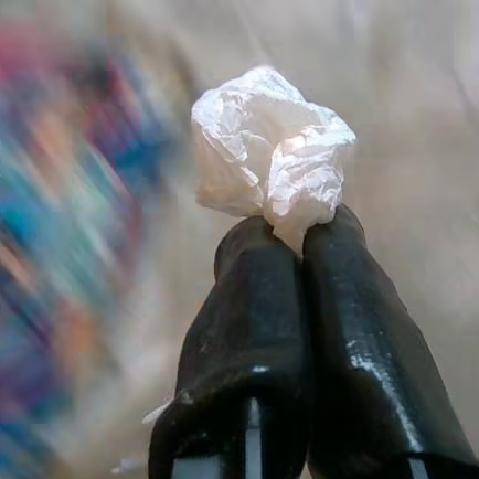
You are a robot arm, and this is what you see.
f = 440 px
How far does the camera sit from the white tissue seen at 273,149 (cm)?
It's 8.1cm away.
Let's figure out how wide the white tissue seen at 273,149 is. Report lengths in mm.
I'd estimate 31mm.
